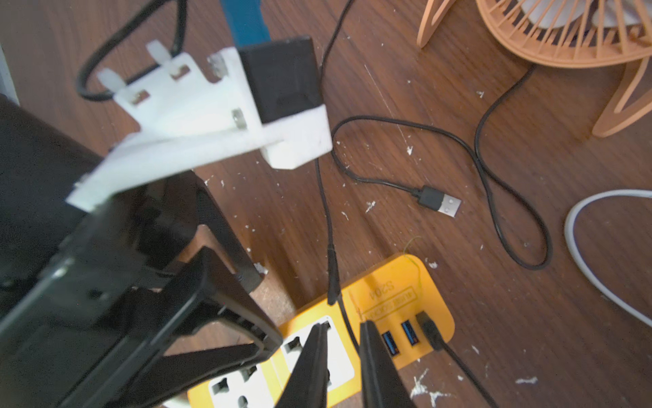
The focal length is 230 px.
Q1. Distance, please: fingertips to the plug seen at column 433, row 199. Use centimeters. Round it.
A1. 11 cm

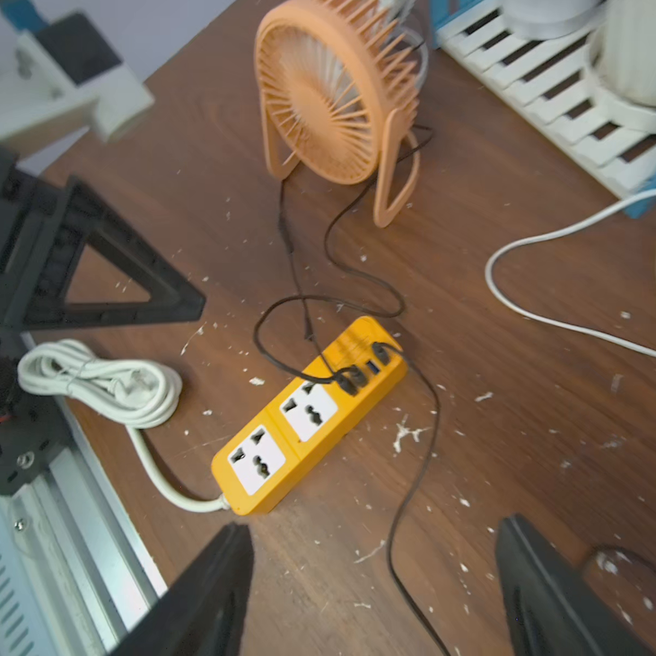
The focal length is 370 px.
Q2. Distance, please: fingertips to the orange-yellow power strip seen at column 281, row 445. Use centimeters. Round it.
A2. 18 cm

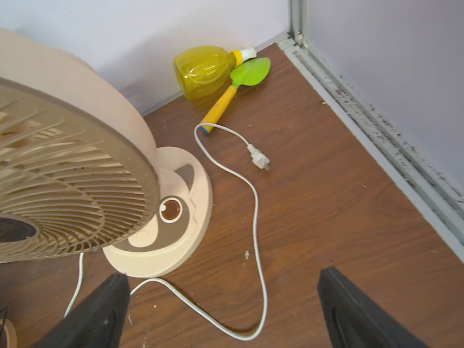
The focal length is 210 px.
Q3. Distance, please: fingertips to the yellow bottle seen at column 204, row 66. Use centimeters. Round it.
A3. 38 cm

